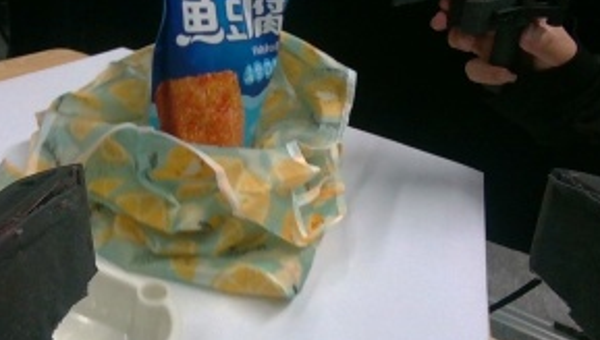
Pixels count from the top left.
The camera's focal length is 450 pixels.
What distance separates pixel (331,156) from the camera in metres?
Roughly 0.385m

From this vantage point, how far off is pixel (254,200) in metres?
Roughly 0.249m

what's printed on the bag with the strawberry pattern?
the patterned bag actually has yellow-orange citrus fruit on it, not strawberries.

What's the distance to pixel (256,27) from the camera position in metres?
Roughly 0.357m

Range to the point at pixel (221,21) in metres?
Roughly 0.306m

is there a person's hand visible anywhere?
yes, at the upper right

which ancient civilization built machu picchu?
the inca

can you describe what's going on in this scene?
a blue snack package with chinese characters is sticking out of a pale green bag with a citrus print, on a white surface. dark gripper jaws show at the left and right edges, and there's a white plastic-looking piece at the lower left. in the dark background at the upper right, someone's hand is holding a black device.

